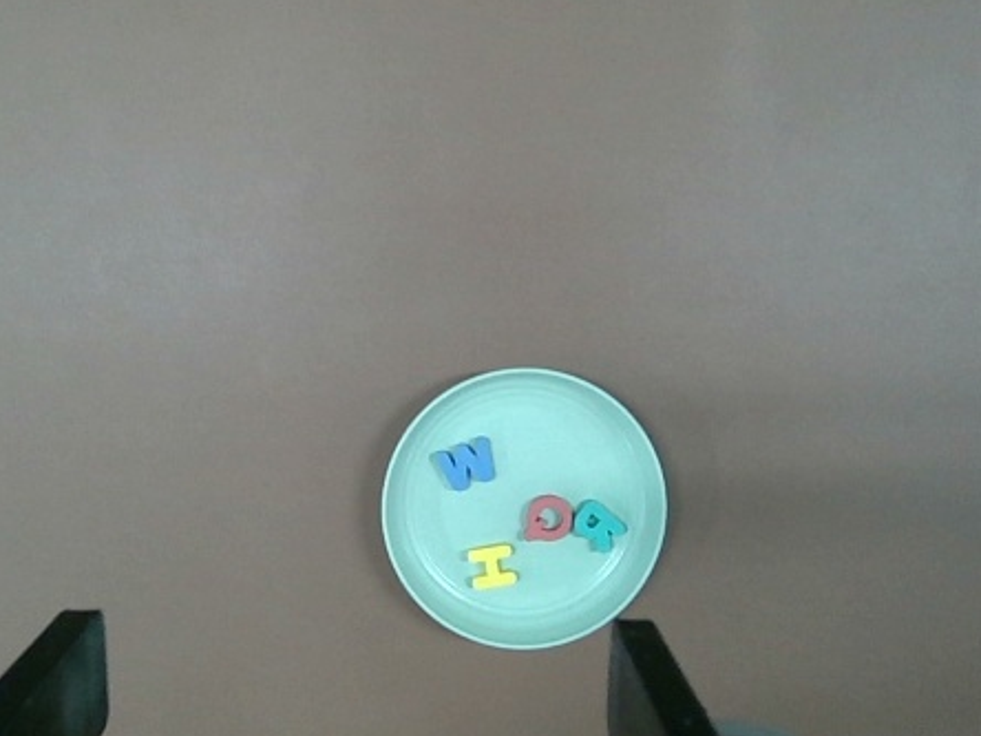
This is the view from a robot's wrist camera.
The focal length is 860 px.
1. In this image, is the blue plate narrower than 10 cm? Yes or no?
no
